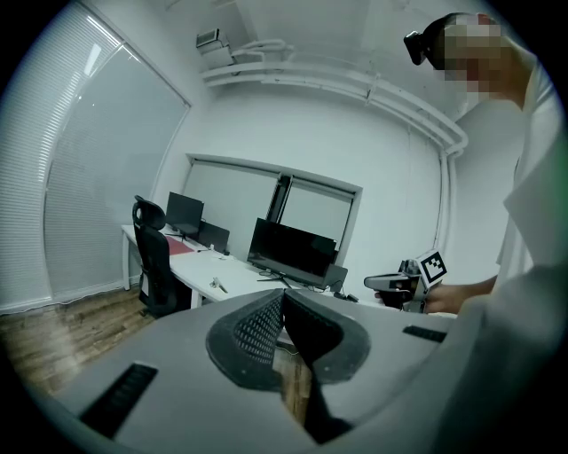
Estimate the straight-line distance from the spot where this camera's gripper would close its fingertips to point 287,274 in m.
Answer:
0.930

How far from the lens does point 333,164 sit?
121.2 centimetres

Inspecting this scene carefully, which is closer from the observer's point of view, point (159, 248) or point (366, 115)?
point (159, 248)

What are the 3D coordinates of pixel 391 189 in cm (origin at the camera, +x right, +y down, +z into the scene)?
(110.6, -36.3, 112.6)

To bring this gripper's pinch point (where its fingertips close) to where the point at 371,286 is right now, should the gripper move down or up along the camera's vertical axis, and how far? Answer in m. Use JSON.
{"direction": "down", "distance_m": 0.095}

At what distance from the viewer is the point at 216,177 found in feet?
5.032

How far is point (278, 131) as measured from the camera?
131.1 cm

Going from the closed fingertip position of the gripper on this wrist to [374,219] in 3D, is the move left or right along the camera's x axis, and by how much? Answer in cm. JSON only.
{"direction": "right", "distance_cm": 86.6}

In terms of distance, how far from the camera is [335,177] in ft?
3.941

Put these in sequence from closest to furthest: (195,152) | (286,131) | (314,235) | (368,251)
(314,235)
(368,251)
(286,131)
(195,152)

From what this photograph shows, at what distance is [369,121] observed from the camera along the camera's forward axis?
1.182 metres

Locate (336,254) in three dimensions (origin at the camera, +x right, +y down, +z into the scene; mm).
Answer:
(583, 326, 1381)

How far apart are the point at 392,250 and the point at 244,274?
1.391 meters

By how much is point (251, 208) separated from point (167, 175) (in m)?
1.200

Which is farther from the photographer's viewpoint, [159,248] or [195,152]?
[195,152]

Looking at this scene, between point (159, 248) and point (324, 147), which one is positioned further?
point (324, 147)

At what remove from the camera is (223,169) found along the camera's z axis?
1531 millimetres

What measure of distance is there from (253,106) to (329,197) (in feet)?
4.960

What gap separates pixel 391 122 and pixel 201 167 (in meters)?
2.544

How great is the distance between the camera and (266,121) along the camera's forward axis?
1340 millimetres

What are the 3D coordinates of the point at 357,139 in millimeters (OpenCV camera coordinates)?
(796, -916, 1193)

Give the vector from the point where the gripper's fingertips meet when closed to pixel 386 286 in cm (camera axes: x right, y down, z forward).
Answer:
(22.7, 8.8, 13.6)

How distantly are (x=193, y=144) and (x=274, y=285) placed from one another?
6.597 ft

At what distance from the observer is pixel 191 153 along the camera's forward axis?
4.780ft

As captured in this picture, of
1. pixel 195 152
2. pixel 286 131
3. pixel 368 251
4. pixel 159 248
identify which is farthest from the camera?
pixel 195 152

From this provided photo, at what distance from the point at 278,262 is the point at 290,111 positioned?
65.39 inches

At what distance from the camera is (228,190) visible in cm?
149.8
